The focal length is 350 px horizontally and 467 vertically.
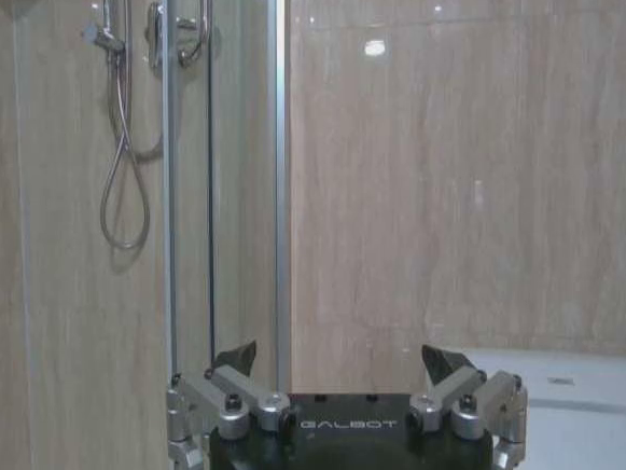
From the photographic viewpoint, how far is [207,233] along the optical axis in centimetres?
64.5

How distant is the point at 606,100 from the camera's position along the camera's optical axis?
32.25 inches

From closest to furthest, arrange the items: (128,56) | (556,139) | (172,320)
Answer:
(172,320), (556,139), (128,56)

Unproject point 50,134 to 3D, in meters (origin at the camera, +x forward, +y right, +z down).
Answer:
(1.097, -0.802, -0.230)

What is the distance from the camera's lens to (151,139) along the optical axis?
3.358 ft

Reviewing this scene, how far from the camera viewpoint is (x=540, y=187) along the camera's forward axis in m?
0.852

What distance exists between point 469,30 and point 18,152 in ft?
4.403

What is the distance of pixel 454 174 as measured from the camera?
2.917 ft

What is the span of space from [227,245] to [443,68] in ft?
2.081

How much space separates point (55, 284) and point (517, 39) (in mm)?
1400

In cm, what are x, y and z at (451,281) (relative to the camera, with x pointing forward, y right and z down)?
(89.2, 36.0, 9.2)

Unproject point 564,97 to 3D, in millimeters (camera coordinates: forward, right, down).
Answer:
(837, 618, -254)

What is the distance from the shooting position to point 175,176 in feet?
2.054

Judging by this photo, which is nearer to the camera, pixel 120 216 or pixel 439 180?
pixel 439 180

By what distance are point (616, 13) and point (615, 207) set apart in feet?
1.136

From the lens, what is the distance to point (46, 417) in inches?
42.76

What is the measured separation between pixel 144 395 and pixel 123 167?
50.3 cm

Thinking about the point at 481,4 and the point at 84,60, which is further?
the point at 84,60

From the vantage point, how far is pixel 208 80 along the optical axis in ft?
2.135

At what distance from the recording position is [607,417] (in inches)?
21.35

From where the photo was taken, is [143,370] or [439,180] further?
[143,370]

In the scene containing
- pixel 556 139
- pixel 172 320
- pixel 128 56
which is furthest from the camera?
pixel 128 56

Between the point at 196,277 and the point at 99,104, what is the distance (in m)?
0.706
